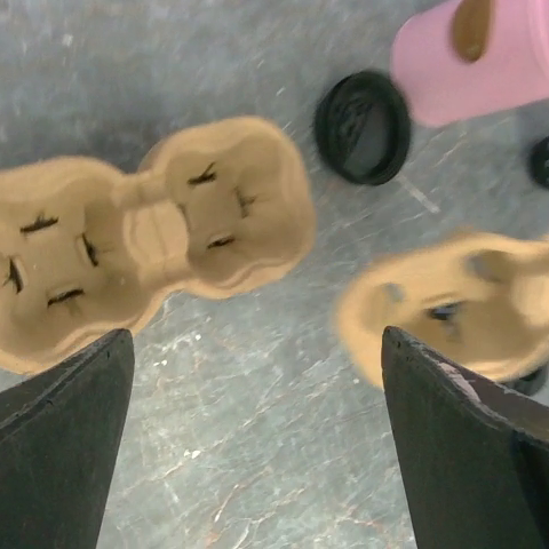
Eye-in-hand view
Horizontally, the lid at [363, 126] is offset from the gripper to the right.
Along the tool axis, the lid at [363, 126] sits beyond the tool tip by 28 cm.
